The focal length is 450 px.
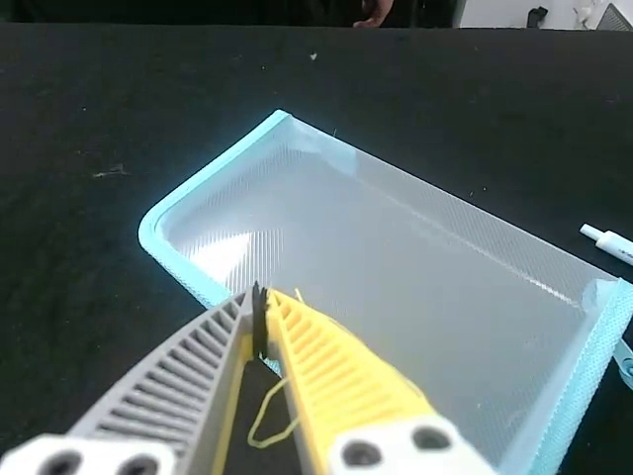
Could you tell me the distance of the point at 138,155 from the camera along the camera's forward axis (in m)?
0.302

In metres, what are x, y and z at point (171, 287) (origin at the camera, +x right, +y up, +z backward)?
(-0.070, -0.029, -0.235)

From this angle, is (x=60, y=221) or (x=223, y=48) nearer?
(x=60, y=221)

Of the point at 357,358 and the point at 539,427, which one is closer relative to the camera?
the point at 357,358

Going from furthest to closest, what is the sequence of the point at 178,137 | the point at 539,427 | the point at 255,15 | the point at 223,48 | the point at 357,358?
the point at 255,15
the point at 223,48
the point at 178,137
the point at 539,427
the point at 357,358

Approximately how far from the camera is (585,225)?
0.253m

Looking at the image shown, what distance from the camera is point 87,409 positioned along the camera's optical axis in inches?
7.73

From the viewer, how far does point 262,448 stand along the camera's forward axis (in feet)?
0.599

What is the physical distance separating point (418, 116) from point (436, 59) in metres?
0.080

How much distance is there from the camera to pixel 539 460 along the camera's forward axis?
0.174 metres

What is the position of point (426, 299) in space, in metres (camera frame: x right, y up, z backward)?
(0.061, -0.034, -0.225)

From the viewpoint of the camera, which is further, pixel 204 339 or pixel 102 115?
pixel 102 115

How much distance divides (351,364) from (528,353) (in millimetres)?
143

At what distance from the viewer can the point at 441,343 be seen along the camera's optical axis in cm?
21.0

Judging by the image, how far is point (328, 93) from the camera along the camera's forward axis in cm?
34.5

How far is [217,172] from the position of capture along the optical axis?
0.282 meters

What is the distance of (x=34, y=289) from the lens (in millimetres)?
236

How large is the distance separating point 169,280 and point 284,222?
71 millimetres

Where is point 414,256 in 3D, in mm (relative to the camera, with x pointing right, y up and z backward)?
(59, -14, -243)

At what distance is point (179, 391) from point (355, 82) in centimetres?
30.8

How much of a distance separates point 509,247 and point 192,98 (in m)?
0.247

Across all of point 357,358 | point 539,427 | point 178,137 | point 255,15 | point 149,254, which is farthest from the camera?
point 255,15

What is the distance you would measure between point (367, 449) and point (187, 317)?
16.3 cm
